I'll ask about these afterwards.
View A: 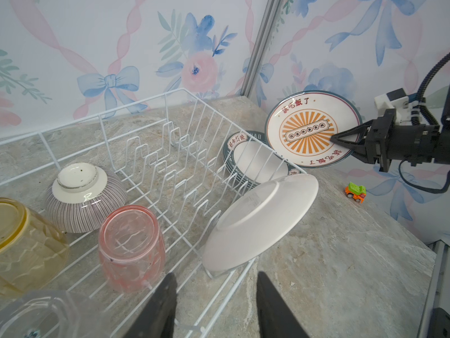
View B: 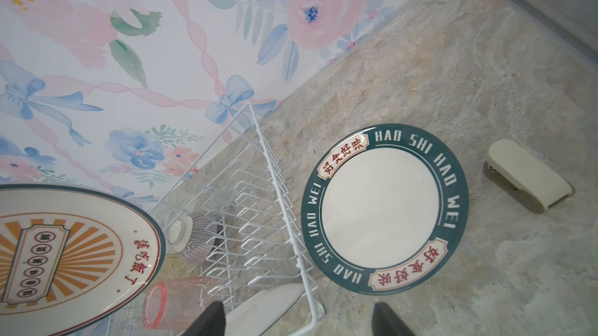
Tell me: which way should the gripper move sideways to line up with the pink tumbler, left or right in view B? left
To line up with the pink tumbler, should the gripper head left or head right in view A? left
